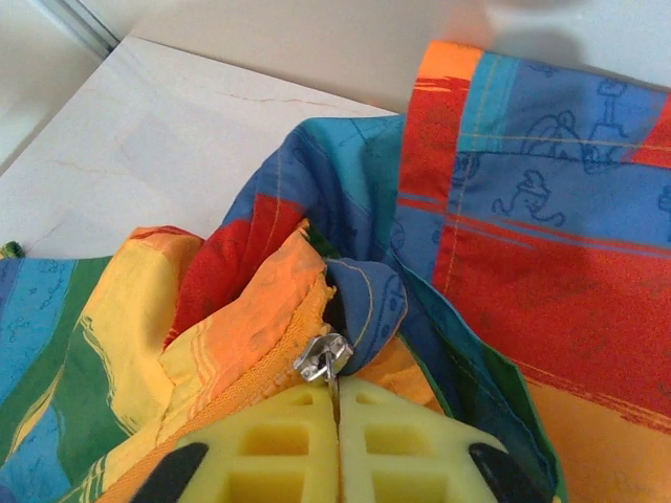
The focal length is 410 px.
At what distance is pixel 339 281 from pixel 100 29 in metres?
0.67

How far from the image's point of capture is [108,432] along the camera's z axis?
0.20 metres

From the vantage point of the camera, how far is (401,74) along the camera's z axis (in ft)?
0.83

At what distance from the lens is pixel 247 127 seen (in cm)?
33.3

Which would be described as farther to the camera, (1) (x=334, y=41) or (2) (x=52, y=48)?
(2) (x=52, y=48)

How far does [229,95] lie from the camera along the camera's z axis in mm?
368

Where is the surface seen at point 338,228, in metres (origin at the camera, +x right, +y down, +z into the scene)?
(0.002, -0.011, 0.201)

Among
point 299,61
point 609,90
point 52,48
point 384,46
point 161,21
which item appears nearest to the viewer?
point 609,90

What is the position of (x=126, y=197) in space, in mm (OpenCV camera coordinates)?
(-185, -48, 366)

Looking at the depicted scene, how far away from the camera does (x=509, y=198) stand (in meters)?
0.17

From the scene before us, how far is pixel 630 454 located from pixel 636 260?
2.59 inches

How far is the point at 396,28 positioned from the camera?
0.725ft

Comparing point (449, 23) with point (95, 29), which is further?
point (95, 29)

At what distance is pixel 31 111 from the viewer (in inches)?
22.56

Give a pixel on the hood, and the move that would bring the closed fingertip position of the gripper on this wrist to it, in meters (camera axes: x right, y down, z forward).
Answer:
(524, 210), offset (0.077, -0.051, 0.074)

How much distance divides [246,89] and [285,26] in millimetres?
81

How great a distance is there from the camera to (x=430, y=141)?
0.608 ft

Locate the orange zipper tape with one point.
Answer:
(241, 394)

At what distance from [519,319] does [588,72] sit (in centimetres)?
10.0
